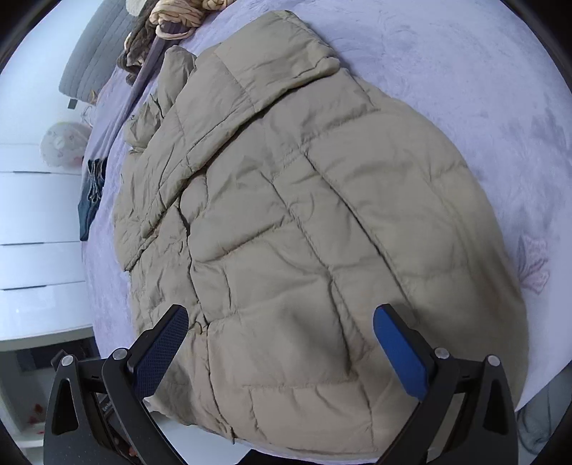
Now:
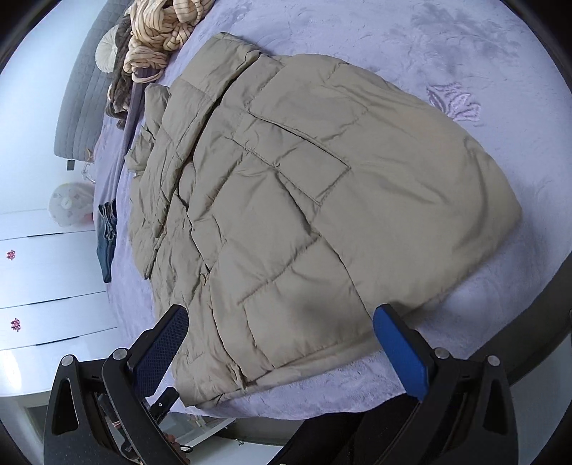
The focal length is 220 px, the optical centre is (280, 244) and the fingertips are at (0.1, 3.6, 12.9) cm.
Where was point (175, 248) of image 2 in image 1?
[166, 275]
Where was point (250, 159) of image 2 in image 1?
[294, 236]
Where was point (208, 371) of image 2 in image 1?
[192, 410]
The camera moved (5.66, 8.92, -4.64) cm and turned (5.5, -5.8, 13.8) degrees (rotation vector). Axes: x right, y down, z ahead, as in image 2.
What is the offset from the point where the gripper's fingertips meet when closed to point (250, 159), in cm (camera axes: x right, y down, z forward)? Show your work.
In image 1: (294, 236)
Lens distortion: small
With the camera's turn undone = (294, 236) rotated by (-5.5, 5.8, -13.8) degrees = (317, 251)
Disparity in y = 251 - 159 = 92 px
Pixels from centre = 251 - 244 = 7 px
Depth = (focal length × move down - pixels from centre × move ahead) / disparity = (220 × 8.92 - 7 × (-4.64)) / 92 = (1962.4 - (-32.48)) / 92 = 1994.88 / 92 = 21.7 cm
Right of the camera ≈ -3.1 cm
Down from the camera ≈ -8.8 cm
From the fingertips = (right, down, depth) - fingertips = (-3.1, -8.8, 21.7) - (0.1, 3.6, 12.9) = (-3.2, -12.4, 8.8) cm
Between the fingers? no
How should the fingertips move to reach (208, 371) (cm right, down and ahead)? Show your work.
In image 1: (192, 410)
Lens distortion: too large to triangulate
Estimated depth ≈ 24.1 cm
Right of the camera ≈ -9.4 cm
Down from the camera ≈ 16.5 cm
From the fingertips = (right, down, depth) - fingertips = (-9.4, 16.5, 24.1) - (0.1, 3.6, 12.9) = (-9.5, 12.9, 11.2) cm
Between the fingers? no
